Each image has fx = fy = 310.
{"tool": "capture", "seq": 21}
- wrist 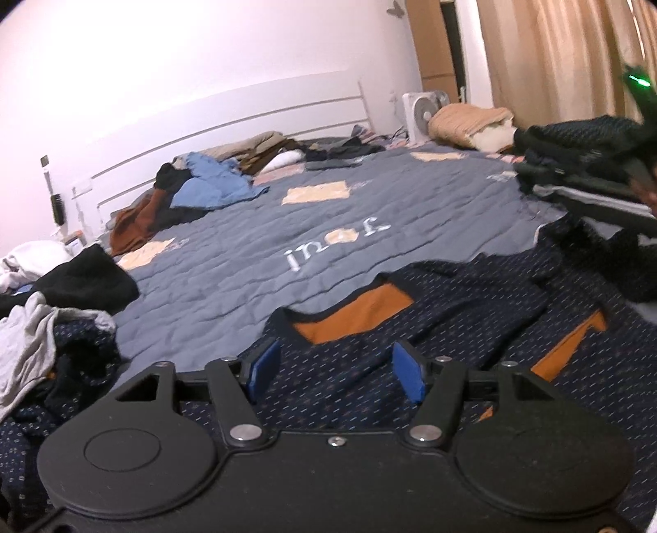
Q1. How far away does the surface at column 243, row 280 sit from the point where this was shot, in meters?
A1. 0.47 m

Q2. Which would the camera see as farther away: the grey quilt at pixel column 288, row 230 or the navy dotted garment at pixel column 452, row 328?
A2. The grey quilt

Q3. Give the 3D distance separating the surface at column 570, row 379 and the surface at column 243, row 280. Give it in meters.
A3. 0.45 m

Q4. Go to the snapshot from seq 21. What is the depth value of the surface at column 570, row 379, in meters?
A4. 0.17 m

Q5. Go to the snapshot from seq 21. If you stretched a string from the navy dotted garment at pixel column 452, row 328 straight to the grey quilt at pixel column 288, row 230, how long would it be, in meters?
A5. 0.44 m

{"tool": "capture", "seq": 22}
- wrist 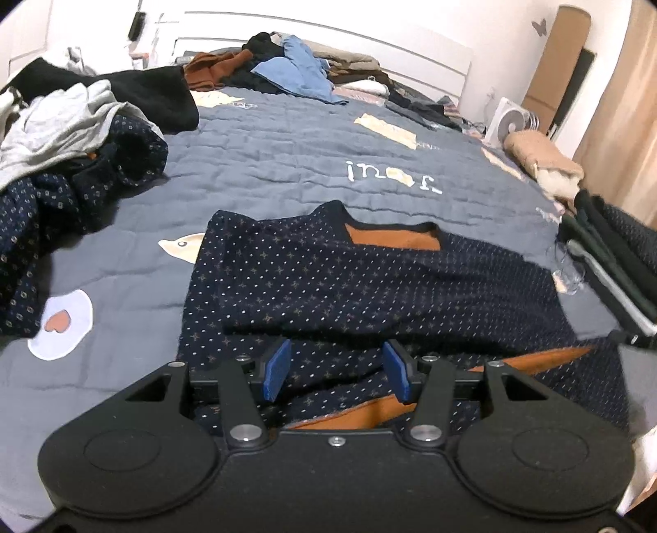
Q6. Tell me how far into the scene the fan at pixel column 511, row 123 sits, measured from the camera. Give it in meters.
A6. 1.54 m

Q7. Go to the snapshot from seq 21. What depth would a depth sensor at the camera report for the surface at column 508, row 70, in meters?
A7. 1.25 m

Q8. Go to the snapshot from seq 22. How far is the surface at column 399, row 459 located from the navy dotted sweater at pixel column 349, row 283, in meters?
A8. 0.20 m

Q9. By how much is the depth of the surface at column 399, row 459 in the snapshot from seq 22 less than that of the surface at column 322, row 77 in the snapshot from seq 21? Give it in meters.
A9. 1.58 m

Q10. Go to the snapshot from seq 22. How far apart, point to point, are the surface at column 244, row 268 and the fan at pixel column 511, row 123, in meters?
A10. 1.99 m

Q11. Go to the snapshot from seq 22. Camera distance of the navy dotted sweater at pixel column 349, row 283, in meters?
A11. 0.25 m

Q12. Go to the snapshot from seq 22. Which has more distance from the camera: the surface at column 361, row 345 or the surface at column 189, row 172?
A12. The surface at column 189, row 172

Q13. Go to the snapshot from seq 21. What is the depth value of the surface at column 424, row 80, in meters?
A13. 1.80 m

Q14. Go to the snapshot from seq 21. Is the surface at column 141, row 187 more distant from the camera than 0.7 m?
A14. Yes

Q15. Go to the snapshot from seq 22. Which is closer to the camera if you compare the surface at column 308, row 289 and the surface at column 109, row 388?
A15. The surface at column 109, row 388

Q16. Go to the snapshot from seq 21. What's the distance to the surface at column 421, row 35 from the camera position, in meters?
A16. 1.60 m

